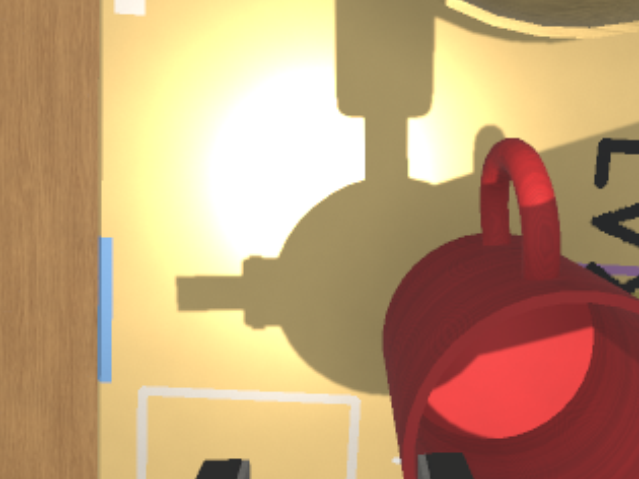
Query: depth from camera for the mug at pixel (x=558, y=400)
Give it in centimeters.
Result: 26.6
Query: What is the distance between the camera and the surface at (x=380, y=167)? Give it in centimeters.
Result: 25.9
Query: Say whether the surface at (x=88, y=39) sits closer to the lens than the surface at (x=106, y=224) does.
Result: No
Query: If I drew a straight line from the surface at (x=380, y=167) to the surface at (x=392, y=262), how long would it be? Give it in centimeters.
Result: 3.7
